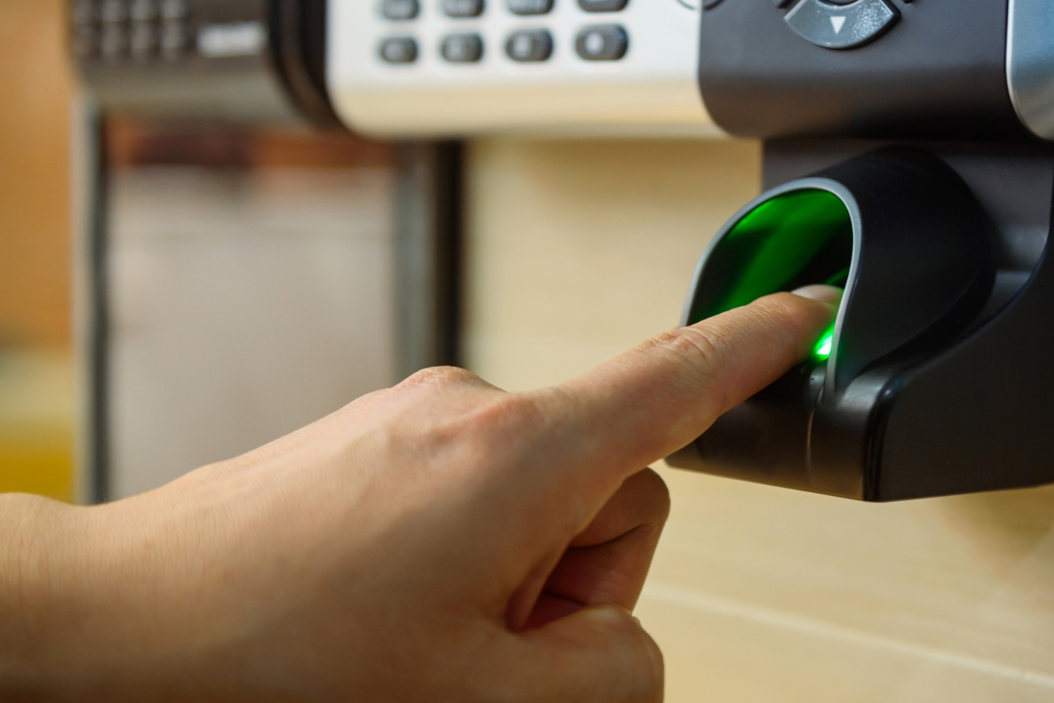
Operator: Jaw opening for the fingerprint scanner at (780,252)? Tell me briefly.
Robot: Maybe 0.033m.
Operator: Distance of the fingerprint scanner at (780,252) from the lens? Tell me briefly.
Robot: Around 0.301m.
